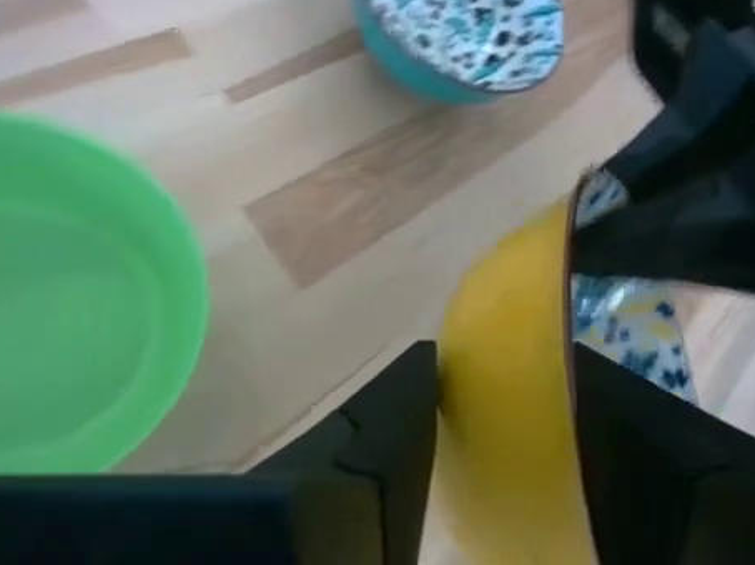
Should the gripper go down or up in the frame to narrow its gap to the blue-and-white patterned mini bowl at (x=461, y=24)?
Up.
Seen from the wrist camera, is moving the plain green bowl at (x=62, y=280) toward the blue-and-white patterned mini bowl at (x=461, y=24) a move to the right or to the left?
Right.
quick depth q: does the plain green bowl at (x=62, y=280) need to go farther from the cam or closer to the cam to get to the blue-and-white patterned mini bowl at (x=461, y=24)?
Farther.
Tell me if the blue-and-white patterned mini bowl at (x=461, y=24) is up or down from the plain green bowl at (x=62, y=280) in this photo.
Up.
